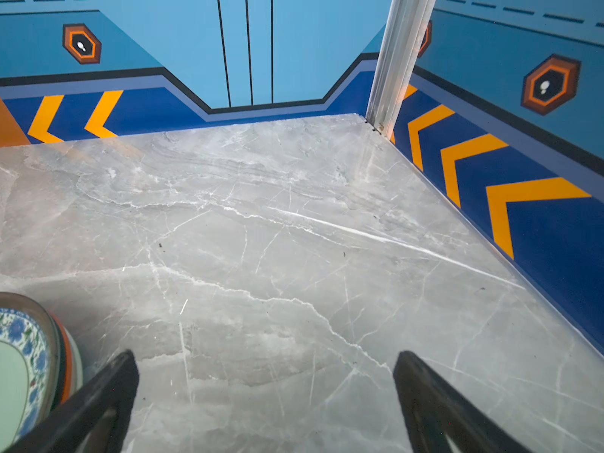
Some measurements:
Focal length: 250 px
Operator: Is the spot at (368,433) less than 30 cm from the camera? Reply YES or NO.
Robot: YES.
Operator: I need to know which is nearer the camera, the spot at (246,245) or the spot at (419,204).
Robot: The spot at (246,245).
Operator: Estimate the camera's range to the spot at (268,36). Roughly is fine.
Robot: Approx. 36 cm.
Operator: Estimate how far from the lens the spot at (36,16) is. Roughly is fine.
Robot: Approx. 27 cm.
